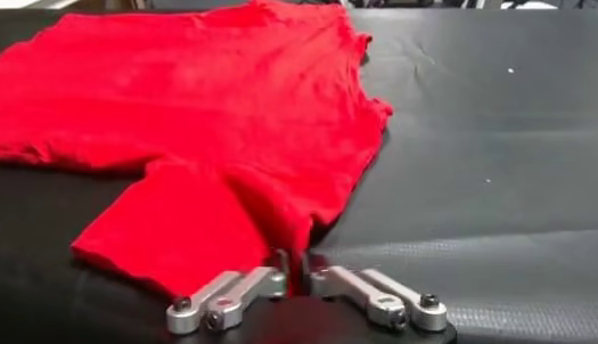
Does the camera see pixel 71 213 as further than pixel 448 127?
No

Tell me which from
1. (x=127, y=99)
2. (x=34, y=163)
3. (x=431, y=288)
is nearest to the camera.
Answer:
(x=431, y=288)

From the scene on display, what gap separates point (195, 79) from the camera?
1.227 ft

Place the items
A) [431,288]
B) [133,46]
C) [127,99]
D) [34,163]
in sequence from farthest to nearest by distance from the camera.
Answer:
[133,46] → [127,99] → [34,163] → [431,288]

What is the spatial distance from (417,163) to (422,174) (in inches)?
0.51

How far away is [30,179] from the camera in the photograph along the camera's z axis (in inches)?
10.62

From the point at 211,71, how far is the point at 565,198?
324 mm

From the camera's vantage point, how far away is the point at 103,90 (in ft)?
1.172

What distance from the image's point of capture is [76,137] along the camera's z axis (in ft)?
0.945

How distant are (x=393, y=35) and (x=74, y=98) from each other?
38.2 centimetres

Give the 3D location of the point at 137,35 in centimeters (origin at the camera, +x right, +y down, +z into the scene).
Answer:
(-20.2, -17.0, 45.5)

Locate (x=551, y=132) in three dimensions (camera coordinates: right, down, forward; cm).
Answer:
(21.5, -3.3, 33.0)

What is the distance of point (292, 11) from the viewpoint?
51.7 cm

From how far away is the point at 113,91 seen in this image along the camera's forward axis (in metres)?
0.356

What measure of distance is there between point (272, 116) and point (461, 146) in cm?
16.0

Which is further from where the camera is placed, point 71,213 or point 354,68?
point 354,68

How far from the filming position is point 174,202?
0.796 feet

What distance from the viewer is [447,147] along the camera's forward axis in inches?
12.38

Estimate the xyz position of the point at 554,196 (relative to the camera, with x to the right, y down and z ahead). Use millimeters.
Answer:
(178, 17, 271)

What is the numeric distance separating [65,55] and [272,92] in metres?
0.260

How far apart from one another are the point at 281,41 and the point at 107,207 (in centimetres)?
28.3

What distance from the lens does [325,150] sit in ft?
1.005

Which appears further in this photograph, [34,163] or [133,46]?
[133,46]
